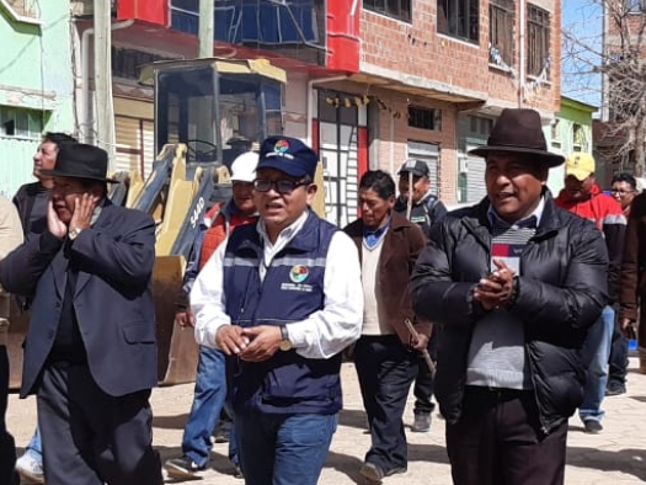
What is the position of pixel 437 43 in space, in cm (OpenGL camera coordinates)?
(228, 394, -2661)

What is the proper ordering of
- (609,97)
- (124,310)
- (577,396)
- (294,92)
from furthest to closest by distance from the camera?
(609,97) > (294,92) > (124,310) > (577,396)

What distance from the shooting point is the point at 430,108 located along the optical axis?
2757 centimetres

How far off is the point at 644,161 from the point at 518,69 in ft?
29.7

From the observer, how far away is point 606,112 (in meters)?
37.5

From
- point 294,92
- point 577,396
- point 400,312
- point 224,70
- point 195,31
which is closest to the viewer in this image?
point 577,396

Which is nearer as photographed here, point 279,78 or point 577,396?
point 577,396

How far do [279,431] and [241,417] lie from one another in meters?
0.17

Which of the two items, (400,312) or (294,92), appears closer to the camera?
(400,312)

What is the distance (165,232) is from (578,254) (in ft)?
26.4

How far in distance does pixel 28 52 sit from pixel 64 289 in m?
11.9

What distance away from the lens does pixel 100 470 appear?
5.39 metres

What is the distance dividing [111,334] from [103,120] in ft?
33.8

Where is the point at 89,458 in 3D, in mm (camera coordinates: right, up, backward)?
(-943, -872, -5383)

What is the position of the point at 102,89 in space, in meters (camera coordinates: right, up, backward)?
(-2.50, 1.74, -15.39)

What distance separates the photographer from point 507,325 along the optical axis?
4.24 meters

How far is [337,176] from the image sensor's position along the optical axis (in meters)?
24.2

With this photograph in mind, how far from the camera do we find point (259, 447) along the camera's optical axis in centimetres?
451

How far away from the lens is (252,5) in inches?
828

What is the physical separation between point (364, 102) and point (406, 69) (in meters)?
1.05

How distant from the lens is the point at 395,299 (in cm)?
746

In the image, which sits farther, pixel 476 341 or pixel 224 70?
pixel 224 70

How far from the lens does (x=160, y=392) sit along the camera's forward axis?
11605 millimetres
